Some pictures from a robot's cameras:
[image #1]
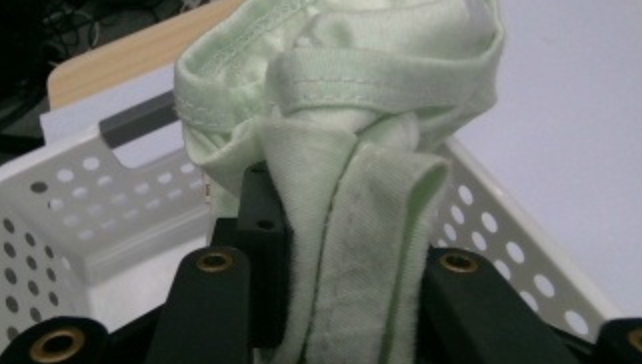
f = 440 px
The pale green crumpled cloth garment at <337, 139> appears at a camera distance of 8.4 centimetres.
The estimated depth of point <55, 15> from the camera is 163.2 centimetres.
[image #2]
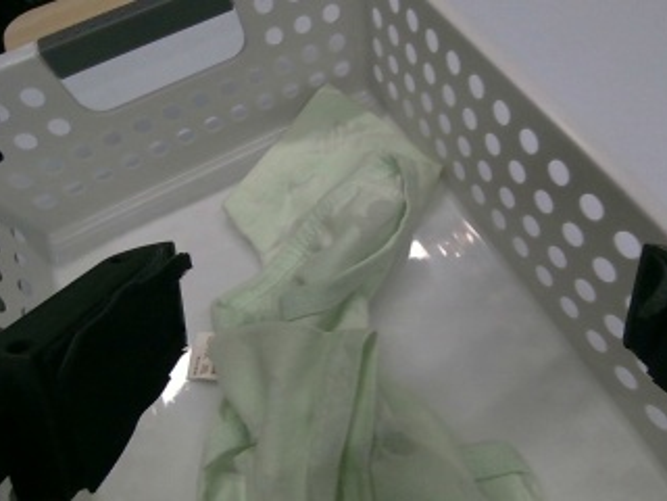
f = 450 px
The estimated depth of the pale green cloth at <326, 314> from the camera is 16.6 centimetres.
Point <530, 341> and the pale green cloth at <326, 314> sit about 8.5 centimetres from each other.
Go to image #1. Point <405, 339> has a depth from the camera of 7.5 centimetres.
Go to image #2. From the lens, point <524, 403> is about 16.9 centimetres away.
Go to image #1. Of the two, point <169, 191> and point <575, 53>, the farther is point <575, 53>.
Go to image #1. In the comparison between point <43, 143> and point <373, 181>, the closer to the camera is point <373, 181>.
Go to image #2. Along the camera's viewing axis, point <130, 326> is 7.7 centimetres out.
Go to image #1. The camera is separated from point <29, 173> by 20.9 centimetres.
